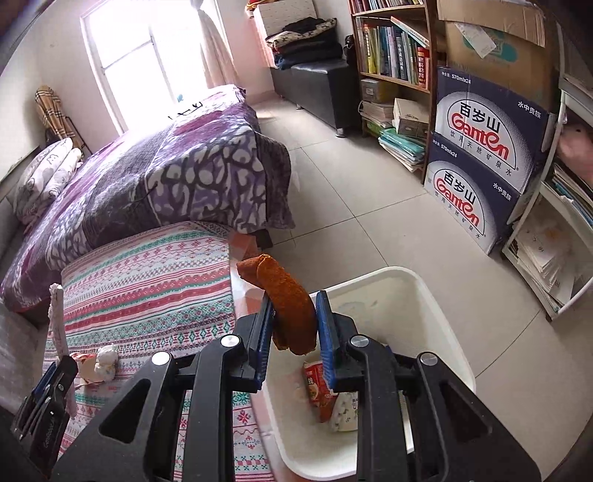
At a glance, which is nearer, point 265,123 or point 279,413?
point 279,413

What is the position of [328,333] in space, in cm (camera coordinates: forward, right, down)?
(8.1, 1.2, 3.4)

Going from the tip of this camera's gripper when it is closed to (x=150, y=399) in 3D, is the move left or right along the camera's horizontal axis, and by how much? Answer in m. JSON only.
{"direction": "left", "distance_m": 0.042}

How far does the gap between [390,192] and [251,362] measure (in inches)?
32.21

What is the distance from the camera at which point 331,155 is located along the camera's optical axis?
100.9 centimetres

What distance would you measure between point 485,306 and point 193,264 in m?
0.695

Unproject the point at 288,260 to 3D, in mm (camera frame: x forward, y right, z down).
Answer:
(660, -23, 52)

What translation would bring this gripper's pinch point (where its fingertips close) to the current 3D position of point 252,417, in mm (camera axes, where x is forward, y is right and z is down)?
(58, -48, 149)

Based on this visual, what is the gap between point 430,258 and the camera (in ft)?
1.875

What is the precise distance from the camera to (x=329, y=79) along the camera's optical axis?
0.852m

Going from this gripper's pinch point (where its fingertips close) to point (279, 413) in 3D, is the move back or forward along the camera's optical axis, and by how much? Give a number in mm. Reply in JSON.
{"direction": "forward", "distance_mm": 68}

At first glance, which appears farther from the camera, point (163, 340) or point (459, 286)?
point (459, 286)

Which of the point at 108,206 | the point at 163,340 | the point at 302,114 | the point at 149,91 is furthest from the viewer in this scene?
the point at 149,91

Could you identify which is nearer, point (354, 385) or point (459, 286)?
point (354, 385)

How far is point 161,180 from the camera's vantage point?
17.56 inches

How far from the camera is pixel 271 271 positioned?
0.108m

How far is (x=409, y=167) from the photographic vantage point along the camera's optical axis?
0.764 metres

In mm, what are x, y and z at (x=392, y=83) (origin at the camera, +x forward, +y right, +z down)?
(757, 419, -696)

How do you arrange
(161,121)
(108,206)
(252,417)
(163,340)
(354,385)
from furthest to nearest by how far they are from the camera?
(161,121)
(108,206)
(163,340)
(252,417)
(354,385)

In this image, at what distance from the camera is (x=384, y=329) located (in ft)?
1.270

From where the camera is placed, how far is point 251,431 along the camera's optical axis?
17.7cm

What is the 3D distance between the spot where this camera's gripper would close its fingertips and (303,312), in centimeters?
2.7

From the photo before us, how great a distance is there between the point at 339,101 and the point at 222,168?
807 mm

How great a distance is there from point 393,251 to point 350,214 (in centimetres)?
19.6

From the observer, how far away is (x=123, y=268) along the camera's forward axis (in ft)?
1.218

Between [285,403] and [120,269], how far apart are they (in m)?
0.405

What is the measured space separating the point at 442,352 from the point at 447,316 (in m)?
0.312
